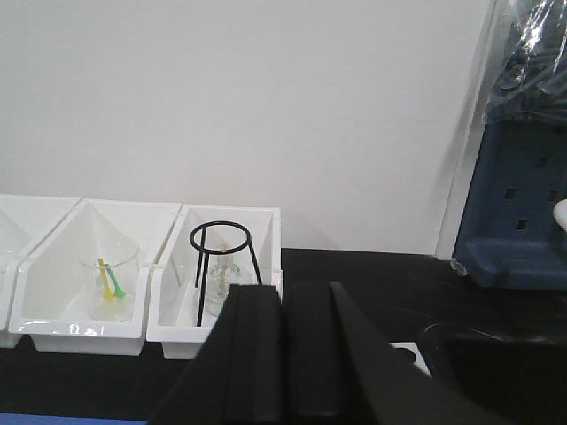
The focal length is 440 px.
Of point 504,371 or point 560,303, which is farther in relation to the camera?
point 560,303

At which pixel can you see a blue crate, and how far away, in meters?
[523,213], 0.740 meters

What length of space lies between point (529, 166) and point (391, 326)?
1.128ft

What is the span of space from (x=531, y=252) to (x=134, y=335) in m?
0.64

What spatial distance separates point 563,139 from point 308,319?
735 mm

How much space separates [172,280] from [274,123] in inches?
11.56

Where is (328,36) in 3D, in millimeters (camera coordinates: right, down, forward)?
(66, -242, 646)

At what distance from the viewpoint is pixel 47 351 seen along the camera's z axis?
1.815 feet

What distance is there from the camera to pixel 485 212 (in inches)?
29.08

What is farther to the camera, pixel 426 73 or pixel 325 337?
pixel 426 73

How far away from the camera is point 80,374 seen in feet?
1.73

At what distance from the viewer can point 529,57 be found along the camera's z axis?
22.69 inches

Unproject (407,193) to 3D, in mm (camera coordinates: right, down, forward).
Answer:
(214, -11, 757)

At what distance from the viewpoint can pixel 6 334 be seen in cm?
54.3

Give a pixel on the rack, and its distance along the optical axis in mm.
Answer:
(202, 274), 557 mm

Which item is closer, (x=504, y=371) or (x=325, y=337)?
(x=325, y=337)

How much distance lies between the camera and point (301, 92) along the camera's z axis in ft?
2.23

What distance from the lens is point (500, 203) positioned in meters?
0.73

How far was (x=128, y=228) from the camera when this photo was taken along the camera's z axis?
0.71 meters
